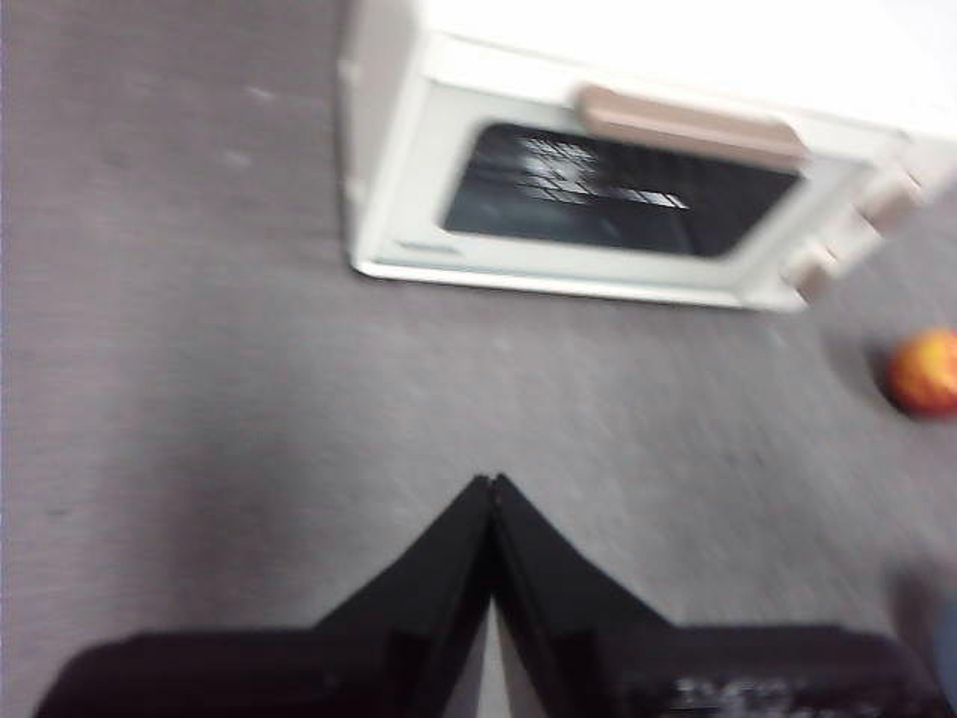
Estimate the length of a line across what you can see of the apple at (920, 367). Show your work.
Actual size: about 7.0 cm
Edge pixels: (920, 332), (920, 416)
Size in pixels = 416 - 332 = 84 px
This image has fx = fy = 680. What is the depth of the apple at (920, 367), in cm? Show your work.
Distance from the camera = focal length * actual size / size in pixels = 680 * 7.0 / 84 = 56.7 cm
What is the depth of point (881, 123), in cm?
39.2
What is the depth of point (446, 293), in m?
0.490
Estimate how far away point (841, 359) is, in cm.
59.2
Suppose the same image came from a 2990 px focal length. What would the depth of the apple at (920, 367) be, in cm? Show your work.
Distance from the camera = focal length * actual size / size in pixels = 2990 * 7.0 / 84 = 249.2 cm
